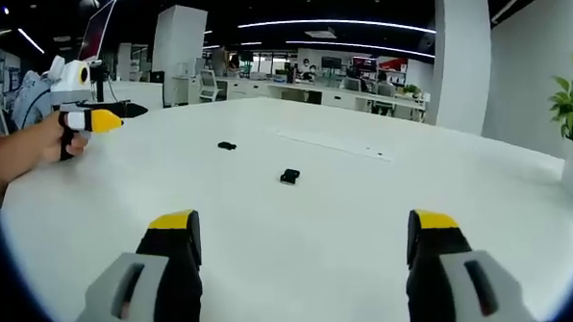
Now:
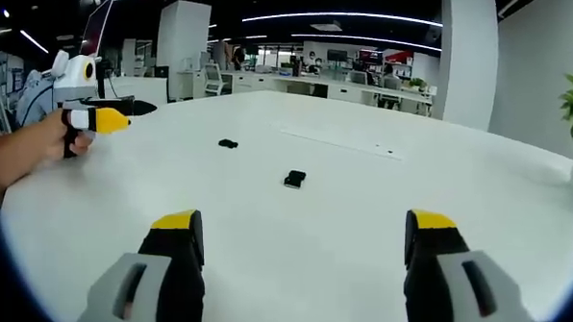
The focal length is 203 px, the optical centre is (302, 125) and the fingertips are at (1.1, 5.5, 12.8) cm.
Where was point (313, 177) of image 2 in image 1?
[308, 177]
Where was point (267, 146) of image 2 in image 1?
[264, 149]
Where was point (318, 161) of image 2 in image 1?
[313, 162]
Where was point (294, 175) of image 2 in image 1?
[289, 173]
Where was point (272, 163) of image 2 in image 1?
[267, 165]
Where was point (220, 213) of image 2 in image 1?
[216, 215]
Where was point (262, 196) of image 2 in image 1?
[258, 198]
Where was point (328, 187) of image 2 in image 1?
[324, 188]
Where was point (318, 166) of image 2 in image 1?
[313, 167]
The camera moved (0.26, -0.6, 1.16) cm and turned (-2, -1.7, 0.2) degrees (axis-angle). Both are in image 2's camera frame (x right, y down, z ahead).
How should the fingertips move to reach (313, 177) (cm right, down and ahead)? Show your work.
In image 1: (308, 177)
Lens distortion: small
With the camera's turn undone = (308, 177) rotated by (2, 1.7, -0.2) degrees = (314, 170)
Parallax in y = 170 - 177 = -7 px, too small to triangulate
Depth by eye: about 25.2 cm
Right of the camera: about 1.3 cm
Down from the camera: about 6.6 cm
Offset = (right, down, depth) - fingertips = (1.3, 6.6, 25.2) - (1.1, 5.5, 12.8) = (0.2, 1.1, 12.4) cm
If I closed now, would that point be between the fingertips? no
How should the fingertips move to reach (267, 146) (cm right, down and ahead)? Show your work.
In image 1: (264, 149)
Lens distortion: small
With the camera's turn undone = (264, 149) rotated by (2, 1.7, -0.2) degrees = (270, 142)
Parallax in y = 142 - 146 = -4 px, too small to triangulate
Depth by eye: about 33.7 cm
Right of the camera = (x - centre x) * depth / focal length = (267 - 302) * 33.7 / 203 = -5.8 cm
Down from the camera = (y - centre y) * depth / focal length = (146 - 125) * 33.7 / 203 = 3.5 cm
Offset = (right, down, depth) - fingertips = (-5.8, 3.5, 33.7) - (1.1, 5.5, 12.8) = (-6.9, -2.0, 20.9) cm
If I closed now, would that point be between the fingertips? no
